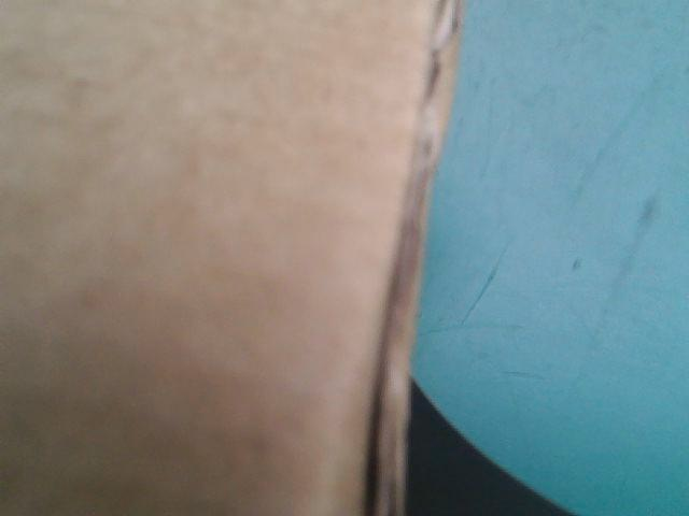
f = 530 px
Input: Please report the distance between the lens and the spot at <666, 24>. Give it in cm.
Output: 22.3 cm
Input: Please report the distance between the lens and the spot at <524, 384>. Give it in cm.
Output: 24.3 cm
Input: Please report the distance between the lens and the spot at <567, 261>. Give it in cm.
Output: 23.6 cm
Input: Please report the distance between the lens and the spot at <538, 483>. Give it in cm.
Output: 24.7 cm
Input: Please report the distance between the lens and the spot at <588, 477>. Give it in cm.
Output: 24.6 cm
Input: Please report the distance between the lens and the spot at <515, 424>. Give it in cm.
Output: 24.5 cm
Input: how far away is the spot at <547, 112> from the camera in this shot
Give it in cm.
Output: 22.9 cm
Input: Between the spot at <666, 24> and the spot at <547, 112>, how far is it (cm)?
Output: 6.0 cm
